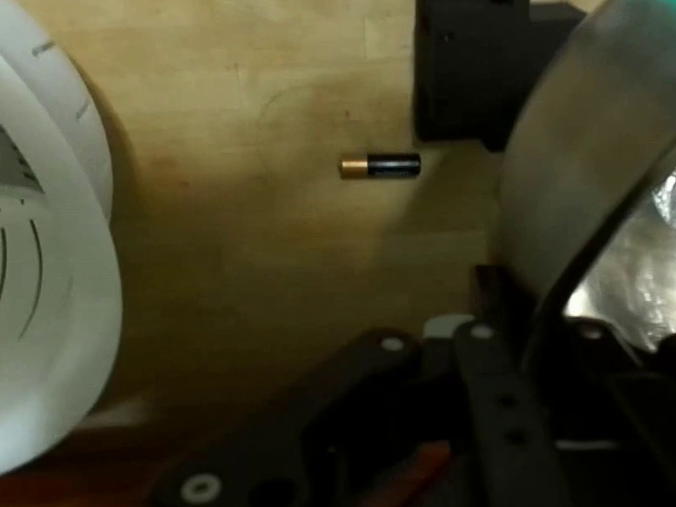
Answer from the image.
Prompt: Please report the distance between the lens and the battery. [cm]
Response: 38.0

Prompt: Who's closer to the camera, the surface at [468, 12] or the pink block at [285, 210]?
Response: not found

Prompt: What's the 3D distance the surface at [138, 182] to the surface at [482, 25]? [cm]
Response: 22.8

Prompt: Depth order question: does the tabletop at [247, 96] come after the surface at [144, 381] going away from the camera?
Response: no

